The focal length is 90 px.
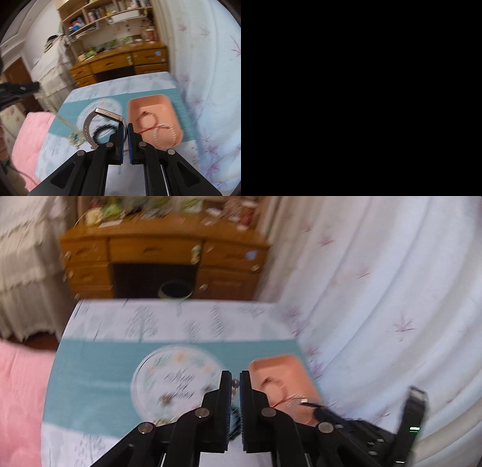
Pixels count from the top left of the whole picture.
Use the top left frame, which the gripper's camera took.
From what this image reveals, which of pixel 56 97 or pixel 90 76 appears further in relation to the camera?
pixel 56 97

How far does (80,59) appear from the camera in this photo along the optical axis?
104.7 centimetres

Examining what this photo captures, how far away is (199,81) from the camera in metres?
0.333

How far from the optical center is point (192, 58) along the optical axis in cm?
31.1

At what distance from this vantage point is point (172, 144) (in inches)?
7.86

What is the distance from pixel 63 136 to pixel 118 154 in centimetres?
38.7

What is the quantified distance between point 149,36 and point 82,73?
0.934 meters

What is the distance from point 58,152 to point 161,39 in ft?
4.247

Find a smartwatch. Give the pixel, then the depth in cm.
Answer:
(105, 113), 12.1 cm

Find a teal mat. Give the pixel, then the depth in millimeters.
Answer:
(70, 111), 438 millimeters

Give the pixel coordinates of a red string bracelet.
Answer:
(147, 118)

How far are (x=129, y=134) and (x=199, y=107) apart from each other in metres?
0.546

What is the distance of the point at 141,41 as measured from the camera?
1.033 meters

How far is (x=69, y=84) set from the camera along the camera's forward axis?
114.7cm

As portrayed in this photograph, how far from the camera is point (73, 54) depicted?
111.1 centimetres

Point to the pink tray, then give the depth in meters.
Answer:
[165, 99], 0.282 meters

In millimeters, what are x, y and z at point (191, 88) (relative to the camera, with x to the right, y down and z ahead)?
(361, -82, 397)

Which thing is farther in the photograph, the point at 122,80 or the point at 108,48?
the point at 108,48

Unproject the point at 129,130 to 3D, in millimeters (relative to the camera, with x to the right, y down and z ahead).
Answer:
(6, 31, 104)

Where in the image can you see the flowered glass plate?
(111, 105)

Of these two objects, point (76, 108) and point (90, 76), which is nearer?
point (76, 108)

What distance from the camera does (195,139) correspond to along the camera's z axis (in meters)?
0.186

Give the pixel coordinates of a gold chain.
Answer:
(66,122)
